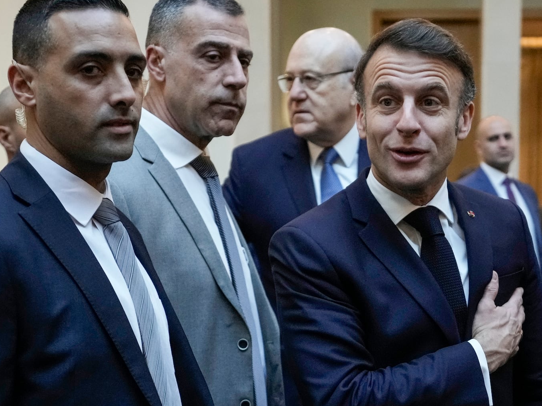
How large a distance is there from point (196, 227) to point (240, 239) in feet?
1.02

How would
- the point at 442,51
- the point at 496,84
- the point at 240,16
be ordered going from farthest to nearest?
the point at 496,84 > the point at 240,16 > the point at 442,51

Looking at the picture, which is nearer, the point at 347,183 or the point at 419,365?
the point at 419,365

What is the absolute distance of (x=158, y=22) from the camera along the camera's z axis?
8.28ft

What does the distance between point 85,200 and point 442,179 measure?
96 centimetres

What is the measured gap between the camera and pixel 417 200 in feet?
6.34

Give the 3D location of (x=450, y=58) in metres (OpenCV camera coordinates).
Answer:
(0.47, -0.38, 1.90)

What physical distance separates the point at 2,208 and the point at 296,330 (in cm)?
77

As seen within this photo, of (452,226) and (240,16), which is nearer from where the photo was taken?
(452,226)

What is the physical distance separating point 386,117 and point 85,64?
782 millimetres

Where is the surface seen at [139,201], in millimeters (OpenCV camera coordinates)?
(-395, -4, 2173)

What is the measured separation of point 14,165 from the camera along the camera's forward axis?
5.01 ft

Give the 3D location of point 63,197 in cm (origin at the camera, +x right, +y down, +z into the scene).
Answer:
(-45, -1, 155)

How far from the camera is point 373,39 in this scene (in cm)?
198

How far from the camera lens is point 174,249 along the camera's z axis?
2.17 meters

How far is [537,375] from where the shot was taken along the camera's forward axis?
1986mm

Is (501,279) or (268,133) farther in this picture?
(268,133)

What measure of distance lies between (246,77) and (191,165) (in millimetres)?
371

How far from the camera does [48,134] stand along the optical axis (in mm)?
1570

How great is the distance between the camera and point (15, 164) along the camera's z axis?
60.2 inches

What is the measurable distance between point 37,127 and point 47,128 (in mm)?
37

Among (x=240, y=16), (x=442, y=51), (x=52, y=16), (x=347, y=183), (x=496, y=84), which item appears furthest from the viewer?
(x=496, y=84)

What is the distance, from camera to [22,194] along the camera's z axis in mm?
1462
